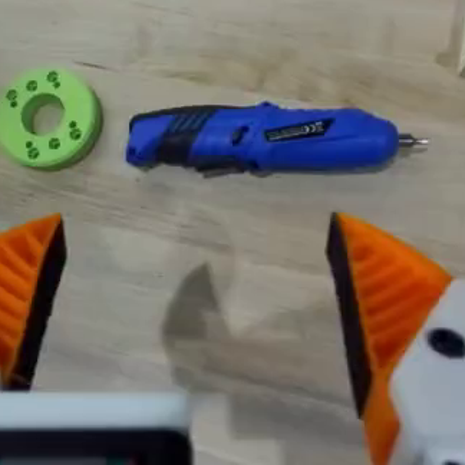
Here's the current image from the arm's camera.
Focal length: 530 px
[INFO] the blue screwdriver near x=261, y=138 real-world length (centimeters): 20.3
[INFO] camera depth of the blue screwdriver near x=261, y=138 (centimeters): 38.7
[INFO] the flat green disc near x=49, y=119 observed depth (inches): 18.0
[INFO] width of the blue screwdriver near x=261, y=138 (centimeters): 5.0
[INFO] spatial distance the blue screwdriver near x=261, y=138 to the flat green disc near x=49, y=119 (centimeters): 18.9
